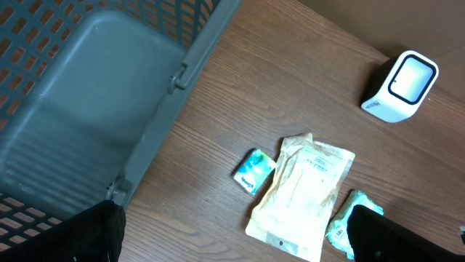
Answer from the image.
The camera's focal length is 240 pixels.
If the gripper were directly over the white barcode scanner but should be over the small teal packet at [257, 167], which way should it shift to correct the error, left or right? left
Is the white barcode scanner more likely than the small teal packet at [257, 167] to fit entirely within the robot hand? no
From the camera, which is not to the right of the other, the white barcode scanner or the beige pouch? the beige pouch
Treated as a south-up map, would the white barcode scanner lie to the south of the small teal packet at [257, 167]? yes
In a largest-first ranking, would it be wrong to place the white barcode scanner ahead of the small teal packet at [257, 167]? no
